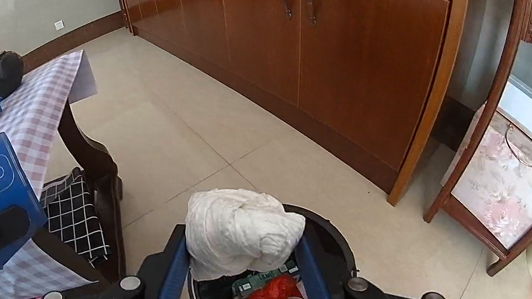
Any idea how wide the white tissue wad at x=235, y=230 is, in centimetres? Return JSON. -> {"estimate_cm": 4.9}
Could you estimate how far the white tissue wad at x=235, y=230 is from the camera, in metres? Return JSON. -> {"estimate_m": 0.103}
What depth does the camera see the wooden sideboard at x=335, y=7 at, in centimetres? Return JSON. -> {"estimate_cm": 54.2}
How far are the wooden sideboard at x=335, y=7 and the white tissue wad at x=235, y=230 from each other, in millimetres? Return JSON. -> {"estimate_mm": 631}
